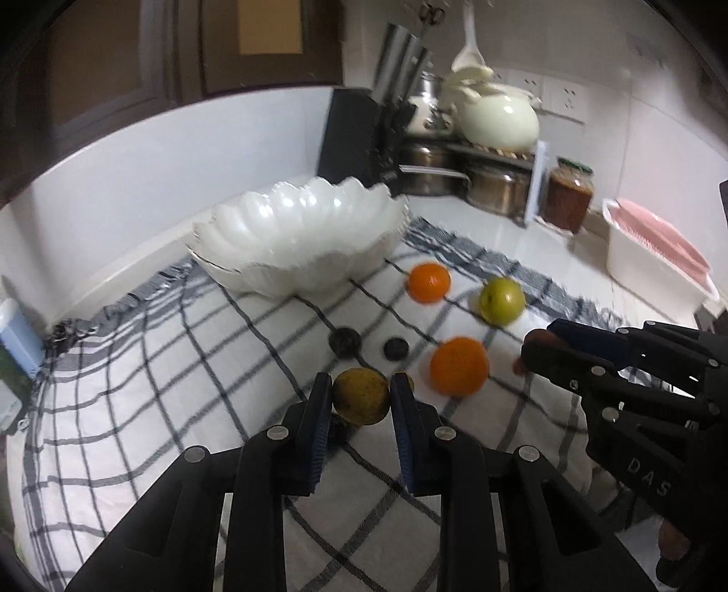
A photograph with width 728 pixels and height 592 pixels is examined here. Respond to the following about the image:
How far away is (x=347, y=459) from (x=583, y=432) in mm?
190

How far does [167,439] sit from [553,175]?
0.690m

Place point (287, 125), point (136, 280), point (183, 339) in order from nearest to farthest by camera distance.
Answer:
point (183, 339)
point (136, 280)
point (287, 125)

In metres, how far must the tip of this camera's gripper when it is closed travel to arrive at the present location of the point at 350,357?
0.108

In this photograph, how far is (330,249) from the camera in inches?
14.58

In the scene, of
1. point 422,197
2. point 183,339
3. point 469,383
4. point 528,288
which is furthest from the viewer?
point 422,197

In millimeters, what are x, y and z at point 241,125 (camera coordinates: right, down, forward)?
(-203, -315, 371)

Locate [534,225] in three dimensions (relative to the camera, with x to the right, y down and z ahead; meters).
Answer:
(0.346, -0.169, 0.463)

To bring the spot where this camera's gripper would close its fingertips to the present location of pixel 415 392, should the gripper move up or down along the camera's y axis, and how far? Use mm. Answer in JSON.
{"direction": "down", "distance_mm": 30}

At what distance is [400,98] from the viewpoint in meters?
0.343

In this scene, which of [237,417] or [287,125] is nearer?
[237,417]

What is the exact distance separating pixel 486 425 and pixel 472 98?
16.93 inches

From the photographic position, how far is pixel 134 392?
20.4 cm

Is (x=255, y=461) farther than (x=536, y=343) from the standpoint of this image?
No

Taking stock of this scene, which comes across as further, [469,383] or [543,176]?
[543,176]

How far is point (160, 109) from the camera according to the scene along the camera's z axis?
12.57 inches

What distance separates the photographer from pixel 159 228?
0.350 metres

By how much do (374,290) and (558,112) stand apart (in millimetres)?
591

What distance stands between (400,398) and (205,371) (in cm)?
20.9

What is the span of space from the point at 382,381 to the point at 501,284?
0.184 meters

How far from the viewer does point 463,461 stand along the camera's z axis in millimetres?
60

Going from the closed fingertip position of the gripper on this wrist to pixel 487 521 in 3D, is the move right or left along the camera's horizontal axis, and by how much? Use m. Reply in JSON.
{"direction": "right", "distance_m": 0.026}

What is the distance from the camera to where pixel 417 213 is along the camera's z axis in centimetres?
48.4

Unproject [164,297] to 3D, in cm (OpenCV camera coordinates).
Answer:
(-27.2, -1.7, 31.9)

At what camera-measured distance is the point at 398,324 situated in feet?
0.882

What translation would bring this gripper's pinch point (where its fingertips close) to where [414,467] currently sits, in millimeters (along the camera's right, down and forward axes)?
(14, 7, -66)

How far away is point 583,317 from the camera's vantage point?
0.259m
